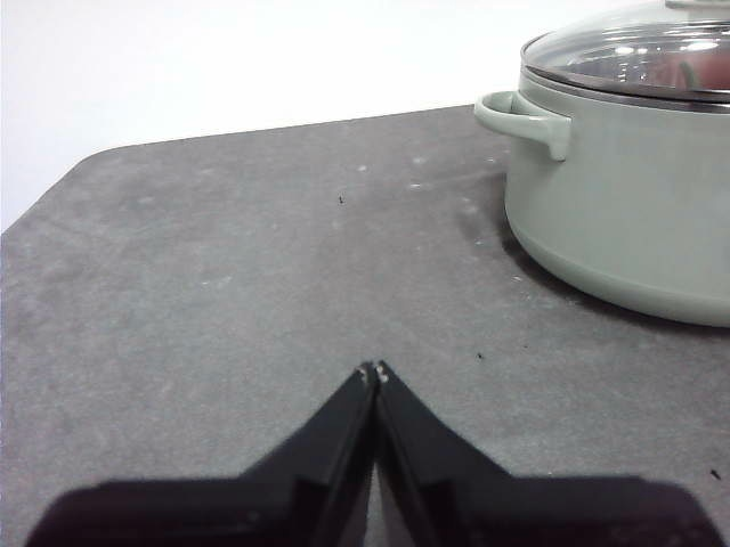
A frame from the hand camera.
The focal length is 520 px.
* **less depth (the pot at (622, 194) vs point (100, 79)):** the pot at (622, 194)
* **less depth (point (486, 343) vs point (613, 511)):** point (613, 511)
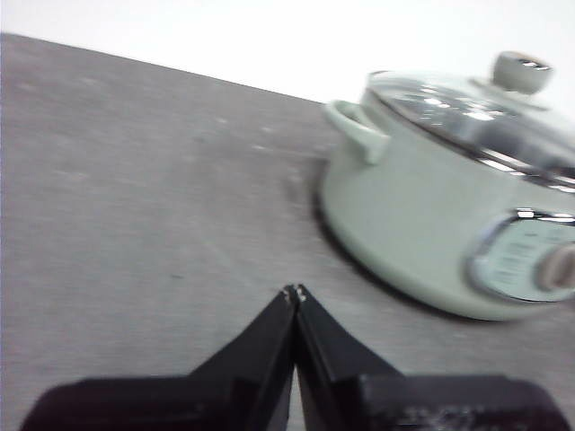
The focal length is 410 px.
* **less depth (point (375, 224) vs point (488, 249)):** point (488, 249)
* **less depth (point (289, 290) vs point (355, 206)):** point (289, 290)
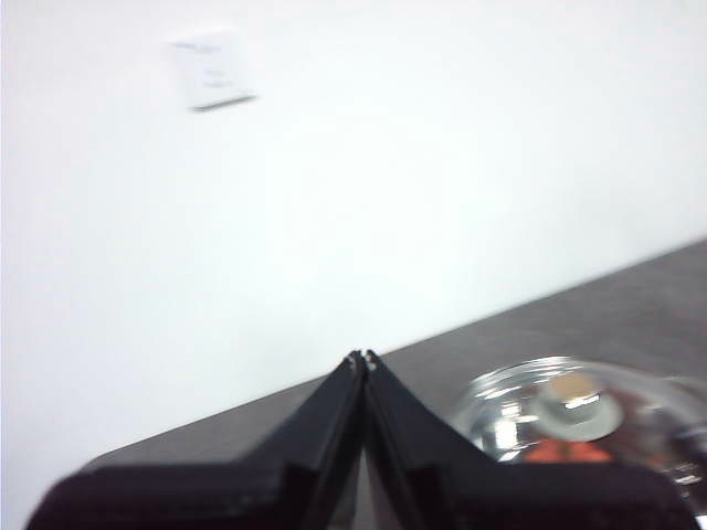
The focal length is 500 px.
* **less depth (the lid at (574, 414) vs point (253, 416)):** the lid at (574, 414)
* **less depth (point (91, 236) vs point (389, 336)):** point (91, 236)
